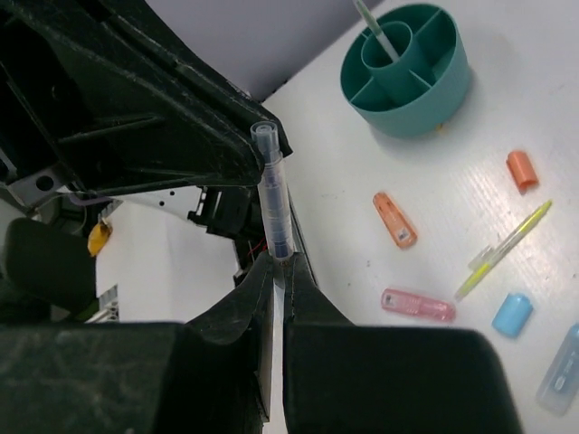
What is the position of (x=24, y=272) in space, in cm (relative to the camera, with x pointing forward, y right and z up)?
(144.3, -112.0, -23.9)

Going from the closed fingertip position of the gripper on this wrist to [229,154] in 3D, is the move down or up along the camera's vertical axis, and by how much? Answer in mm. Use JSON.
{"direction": "up", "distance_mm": 37}

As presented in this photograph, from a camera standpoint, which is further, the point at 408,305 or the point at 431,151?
the point at 431,151

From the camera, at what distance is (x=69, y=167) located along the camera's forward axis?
0.135 m

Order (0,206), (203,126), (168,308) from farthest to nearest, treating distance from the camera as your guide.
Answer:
(0,206) > (168,308) > (203,126)

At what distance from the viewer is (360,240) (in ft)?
1.638

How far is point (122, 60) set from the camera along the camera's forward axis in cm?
10.7

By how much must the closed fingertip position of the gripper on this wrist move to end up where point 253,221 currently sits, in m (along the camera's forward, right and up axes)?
(0.396, -0.061, 0.008)

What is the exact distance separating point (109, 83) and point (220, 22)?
56.4 cm

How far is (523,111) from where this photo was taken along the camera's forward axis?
0.417 metres

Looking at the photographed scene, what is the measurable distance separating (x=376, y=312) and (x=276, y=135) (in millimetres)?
396

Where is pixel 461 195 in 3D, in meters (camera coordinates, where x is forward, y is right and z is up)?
(0.434, 0.202, 0.023)

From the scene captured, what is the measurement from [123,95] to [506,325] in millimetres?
398

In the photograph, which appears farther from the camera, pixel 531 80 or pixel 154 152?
pixel 531 80

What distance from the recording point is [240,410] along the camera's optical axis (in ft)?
0.199

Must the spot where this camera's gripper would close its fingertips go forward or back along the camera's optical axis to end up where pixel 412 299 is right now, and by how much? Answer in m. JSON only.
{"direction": "forward", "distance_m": 0.278}

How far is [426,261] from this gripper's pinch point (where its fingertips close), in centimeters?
33.5

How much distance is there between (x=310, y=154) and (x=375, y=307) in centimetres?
27.1

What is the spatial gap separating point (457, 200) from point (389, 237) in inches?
3.81

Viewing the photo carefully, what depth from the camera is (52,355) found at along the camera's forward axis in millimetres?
32

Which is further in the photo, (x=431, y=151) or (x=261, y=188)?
(x=431, y=151)

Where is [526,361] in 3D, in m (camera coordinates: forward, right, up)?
(0.354, 0.231, -0.148)

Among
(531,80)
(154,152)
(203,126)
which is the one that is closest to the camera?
(203,126)

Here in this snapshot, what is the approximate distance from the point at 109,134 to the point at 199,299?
0.583m

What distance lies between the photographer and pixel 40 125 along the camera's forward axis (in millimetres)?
125

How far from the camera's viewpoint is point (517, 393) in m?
0.352

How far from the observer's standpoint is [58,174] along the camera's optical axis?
0.142 metres
